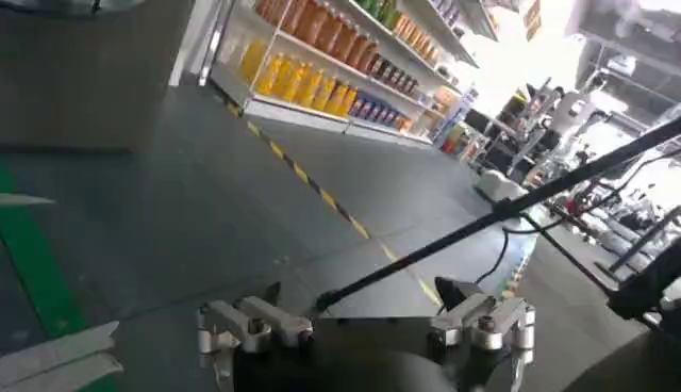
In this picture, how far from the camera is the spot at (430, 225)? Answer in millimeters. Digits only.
1912
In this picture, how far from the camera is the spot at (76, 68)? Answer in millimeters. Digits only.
724
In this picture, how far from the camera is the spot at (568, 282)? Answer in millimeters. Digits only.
2423
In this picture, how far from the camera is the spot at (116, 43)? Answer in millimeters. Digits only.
743
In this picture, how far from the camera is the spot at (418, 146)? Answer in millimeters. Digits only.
3924
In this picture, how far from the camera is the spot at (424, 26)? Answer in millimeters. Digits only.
2740
